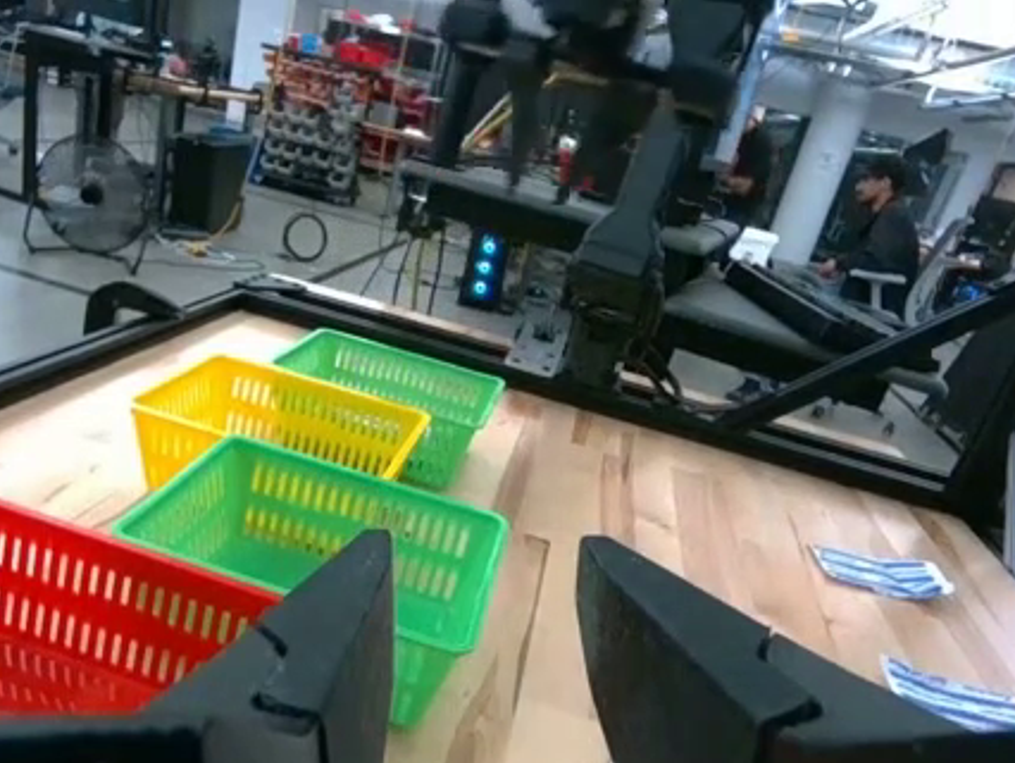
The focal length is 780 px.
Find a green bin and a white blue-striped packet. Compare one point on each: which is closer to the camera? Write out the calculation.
Green bin: pixel (260, 509), depth ~ 42.3 cm
White blue-striped packet: pixel (901, 578), depth ~ 56.2 cm
Compare the depths: 42.3 < 56.2
Answer: green bin
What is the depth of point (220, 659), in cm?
6.9
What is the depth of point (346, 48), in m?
3.776
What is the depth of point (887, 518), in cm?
66.4
